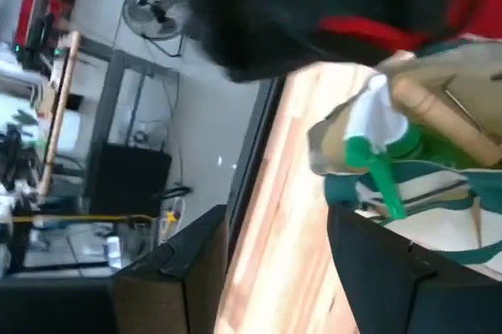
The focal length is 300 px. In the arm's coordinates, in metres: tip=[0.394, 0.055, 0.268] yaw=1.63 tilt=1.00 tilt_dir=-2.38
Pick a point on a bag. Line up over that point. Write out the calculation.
Bag: pixel (478, 209)
Going straight down, the gripper lands at: (464, 255)
Offset right in the image ≈ 0.038 m
Offset up in the image ≈ 0.021 m
Image right, in the arm's axes = (cos(yaw), sin(yaw)) = (cos(1.63), sin(1.63)) = (-0.059, 0.998)
Image up, in the arm's axes = (-sin(yaw), cos(yaw)) = (-0.998, -0.059)
Move = offset right × image right + offset up × image up = 0.038 × (-0.059, 0.998) + 0.021 × (-0.998, -0.059) = (-0.023, 0.037) m
Goal = tip + move = (0.394, 0.055) + (-0.023, 0.037) = (0.371, 0.092) m
Distance to move = √((-0.023)² + 0.037²) = 0.044 m
Lined up before moving (within 0.02 m)? 0.044 ≥ 0.02, so no
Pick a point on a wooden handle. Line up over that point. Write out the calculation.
Wooden handle: pixel (421, 101)
Going straight down, the gripper lands at: (464, 255)
Offset right in the image ≈ 0.023 m (measured in the arm's xy plane; from this camera angle, the point appears left of the landing spot)
Offset up in the image ≈ 0.100 m
Image right, in the arm's axes = (cos(yaw), sin(yaw)) = (cos(1.63), sin(1.63)) = (-0.059, 0.998)
Image up, in the arm's axes = (-sin(yaw), cos(yaw)) = (-0.998, -0.059)
Move = offset right × image right + offset up × image up = 0.023 × (-0.059, 0.998) + 0.100 × (-0.998, -0.059) = (-0.101, 0.017) m
Goal = tip + move = (0.394, 0.055) + (-0.101, 0.017) = (0.293, 0.072) m
Distance to move = √((-0.101)² + 0.017²) = 0.102 m
Lined up before moving (within 0.02 m)? 0.102 ≥ 0.02, so no
